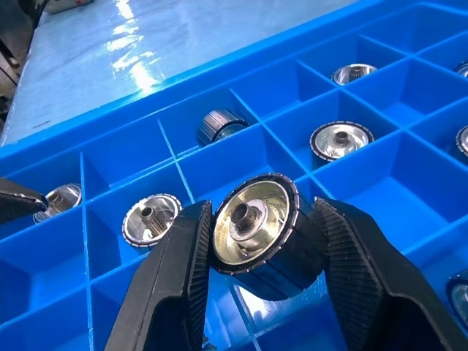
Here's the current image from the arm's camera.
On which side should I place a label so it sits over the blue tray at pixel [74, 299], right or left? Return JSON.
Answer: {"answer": "left"}
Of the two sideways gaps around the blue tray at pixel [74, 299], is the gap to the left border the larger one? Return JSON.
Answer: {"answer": "no"}
